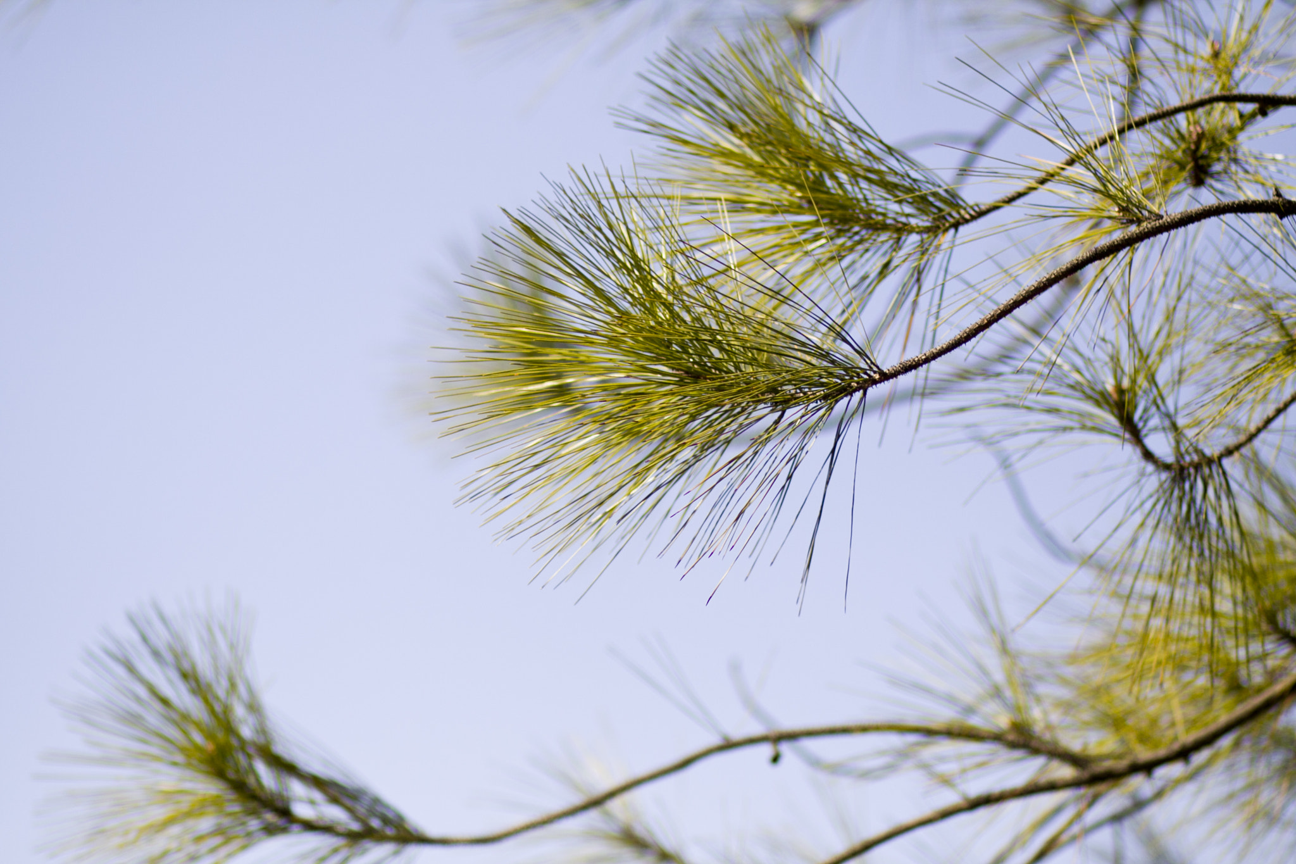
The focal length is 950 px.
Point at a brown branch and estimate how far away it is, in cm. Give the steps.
Position in the image: (686, 762)
Opposite edges: (245, 794), (1081, 756)
Size in the image = √((1081 - 245)² + (794 - 756)²) = 837 px
Real size ≈ 48.0 cm
Depth = focal length × real size / size in the image = 950 × 48.0 / 837 = 54.5 cm
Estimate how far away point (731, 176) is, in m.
0.488
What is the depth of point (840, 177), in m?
0.479
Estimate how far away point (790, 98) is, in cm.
48.7
